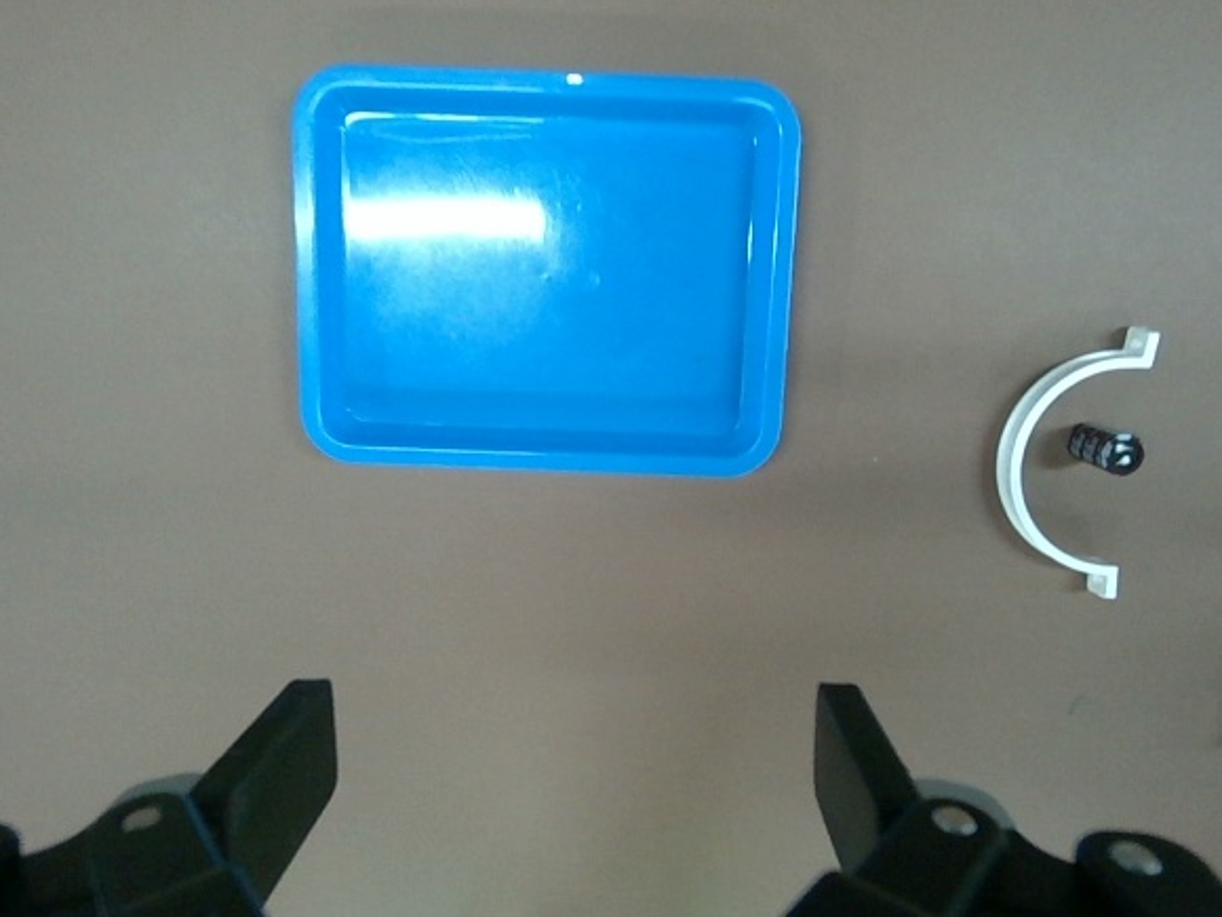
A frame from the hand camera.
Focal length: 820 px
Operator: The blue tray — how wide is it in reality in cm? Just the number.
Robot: 33.2
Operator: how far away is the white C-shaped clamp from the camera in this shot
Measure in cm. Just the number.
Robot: 56.8
